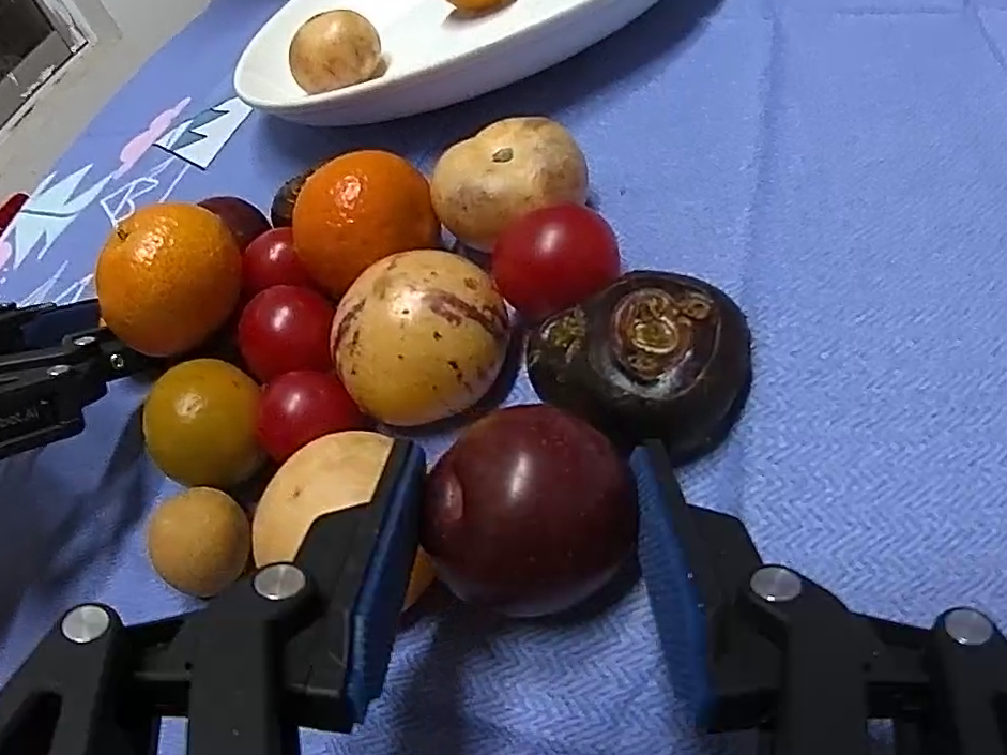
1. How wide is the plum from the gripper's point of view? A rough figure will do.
4cm.
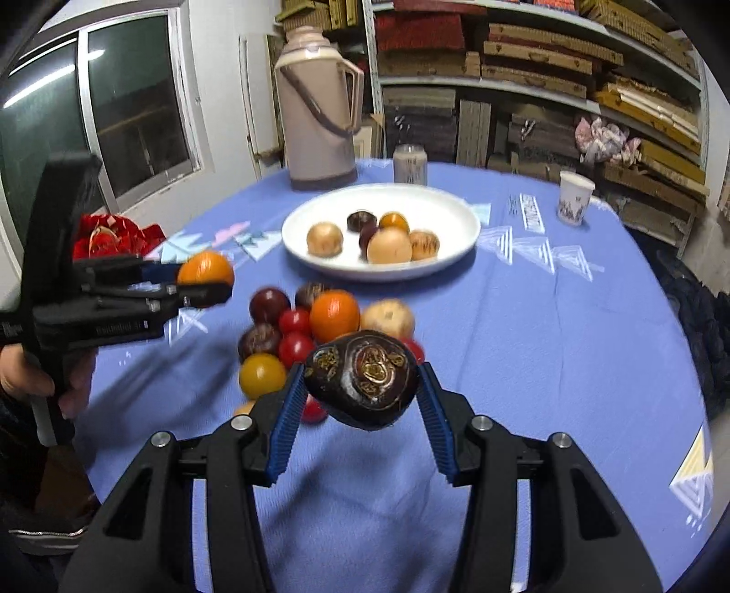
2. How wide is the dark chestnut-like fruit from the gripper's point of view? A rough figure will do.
4cm.
